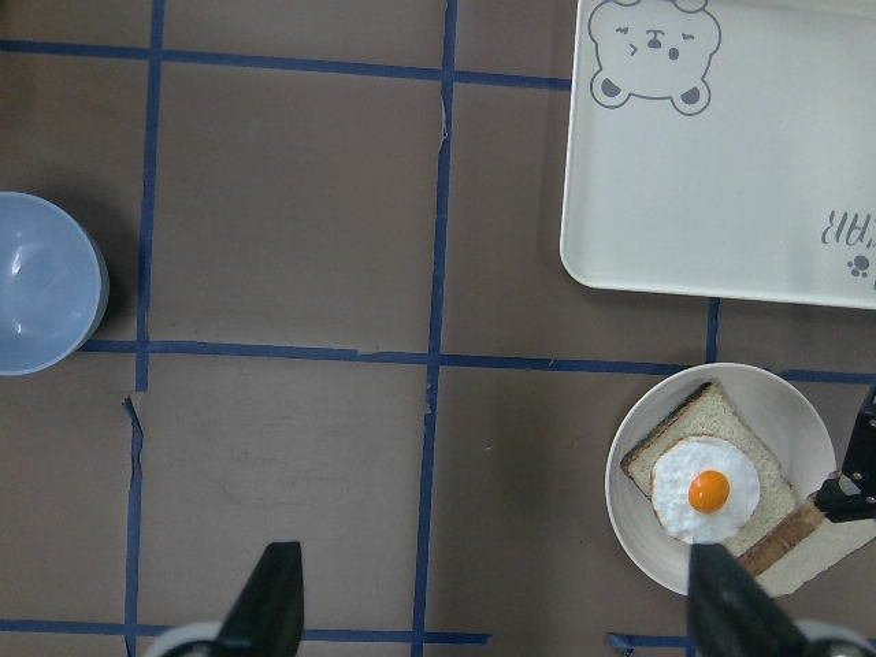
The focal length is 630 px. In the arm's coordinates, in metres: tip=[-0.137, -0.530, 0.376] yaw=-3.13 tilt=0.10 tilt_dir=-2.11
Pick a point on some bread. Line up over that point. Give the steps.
Bread: pixel (804, 544)
Where the gripper would land: (433, 390)
Offset right in the picture ≈ 0.231 m
Offset up in the picture ≈ -0.085 m
Picture right, in the arm's axes = (cos(yaw), sin(yaw)) = (cos(-3.13), sin(-3.13)) = (-1.000, -0.012)
Picture up, in the arm's axes = (-sin(yaw), cos(yaw)) = (0.012, -1.000)
Move = offset right × picture right + offset up × picture up = 0.231 × (-1.000, -0.012) + (-0.085) × (0.012, -1.000) = (-0.232, 0.082) m
Target = tip + move = (-0.137, -0.530) + (-0.232, 0.082) = (-0.369, -0.448) m
Length of the move = √((-0.232)² + 0.082²) = 0.246 m
Lined up before moving (within 0.02 m)? 0.246 ≥ 0.02, so no
